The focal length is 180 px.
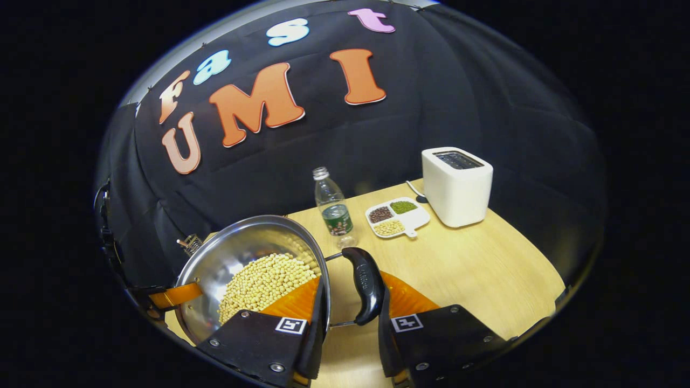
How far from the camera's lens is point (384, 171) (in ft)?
2.451

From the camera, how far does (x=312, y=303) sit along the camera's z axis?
89 mm

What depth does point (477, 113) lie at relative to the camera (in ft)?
1.804

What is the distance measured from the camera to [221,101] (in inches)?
17.81

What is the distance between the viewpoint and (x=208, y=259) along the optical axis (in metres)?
0.203

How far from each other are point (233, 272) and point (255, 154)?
55.2 centimetres

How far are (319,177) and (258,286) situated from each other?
25.3 centimetres

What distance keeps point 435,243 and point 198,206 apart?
1063mm

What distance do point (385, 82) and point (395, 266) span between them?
2.406 feet

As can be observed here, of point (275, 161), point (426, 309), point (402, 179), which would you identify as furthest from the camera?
point (402, 179)

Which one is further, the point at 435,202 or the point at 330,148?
the point at 330,148

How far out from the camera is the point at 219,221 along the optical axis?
745 millimetres

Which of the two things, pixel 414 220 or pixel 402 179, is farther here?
pixel 402 179

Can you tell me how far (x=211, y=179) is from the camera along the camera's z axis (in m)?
0.620

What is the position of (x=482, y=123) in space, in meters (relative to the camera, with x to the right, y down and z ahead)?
(0.649, -0.407, 0.559)

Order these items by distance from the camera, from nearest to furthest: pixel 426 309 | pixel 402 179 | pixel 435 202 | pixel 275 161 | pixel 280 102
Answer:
pixel 426 309 < pixel 435 202 < pixel 280 102 < pixel 275 161 < pixel 402 179

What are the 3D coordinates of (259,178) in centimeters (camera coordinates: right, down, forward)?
(-36.9, -9.4, 66.8)

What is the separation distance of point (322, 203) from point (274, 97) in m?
0.511

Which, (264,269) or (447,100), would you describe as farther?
(447,100)

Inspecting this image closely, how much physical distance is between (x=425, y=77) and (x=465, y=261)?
0.788 meters

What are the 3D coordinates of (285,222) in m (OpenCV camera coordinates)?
(-0.075, 0.034, 0.202)

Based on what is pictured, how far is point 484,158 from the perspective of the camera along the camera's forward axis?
0.640 m

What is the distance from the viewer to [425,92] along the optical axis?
1.830 ft
